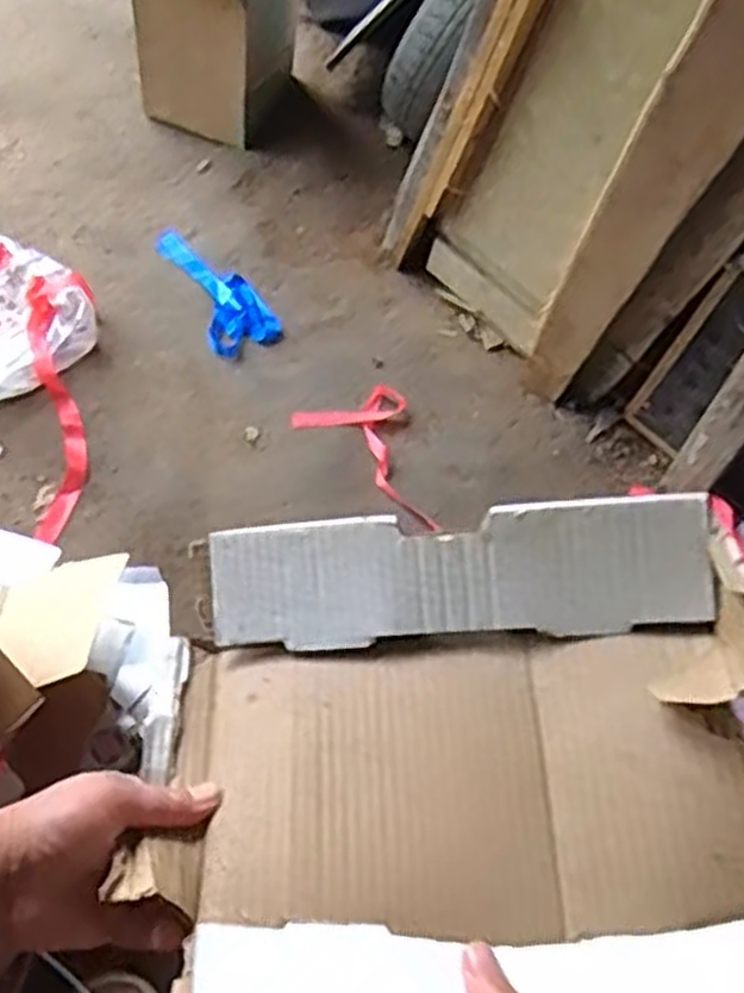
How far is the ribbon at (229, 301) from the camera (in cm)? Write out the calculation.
Edge pixels: (168, 229), (239, 356)
Actual span ≈ 24.3 cm
Apparent span = √((239 - 168)² + (356 - 229)²) = 145 px
Focal length ≈ 950 px
Depth = focal length · actual span / apparent span = 950 · 24.3 / 145 = 159.2 cm
